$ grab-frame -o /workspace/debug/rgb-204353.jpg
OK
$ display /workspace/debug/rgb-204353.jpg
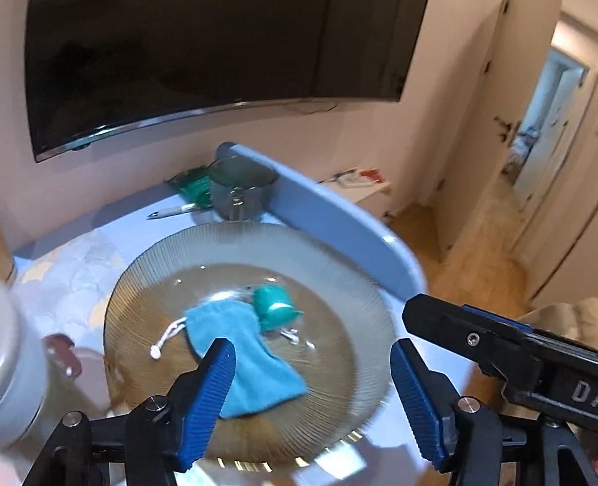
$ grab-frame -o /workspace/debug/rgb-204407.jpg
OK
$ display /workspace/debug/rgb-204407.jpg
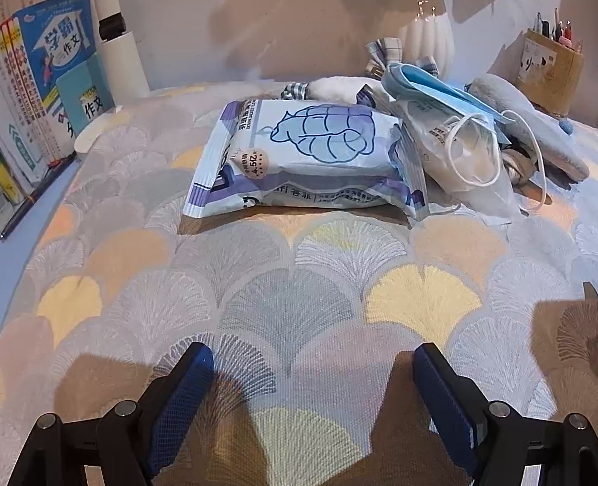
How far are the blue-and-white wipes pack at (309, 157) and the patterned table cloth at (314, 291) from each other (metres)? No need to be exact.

0.06 metres

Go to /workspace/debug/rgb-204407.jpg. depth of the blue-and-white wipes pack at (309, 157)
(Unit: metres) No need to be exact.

0.14 metres

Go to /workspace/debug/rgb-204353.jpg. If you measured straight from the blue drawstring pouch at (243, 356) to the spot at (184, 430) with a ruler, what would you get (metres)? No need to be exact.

0.22 metres

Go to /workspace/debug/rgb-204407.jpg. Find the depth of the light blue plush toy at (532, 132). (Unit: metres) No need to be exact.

0.16 metres

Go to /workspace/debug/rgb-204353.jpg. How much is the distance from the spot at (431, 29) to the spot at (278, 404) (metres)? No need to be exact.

1.41 metres

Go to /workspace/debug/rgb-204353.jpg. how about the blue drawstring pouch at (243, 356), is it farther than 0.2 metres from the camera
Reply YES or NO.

YES

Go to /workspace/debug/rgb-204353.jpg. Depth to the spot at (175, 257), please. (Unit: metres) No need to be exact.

0.33 metres

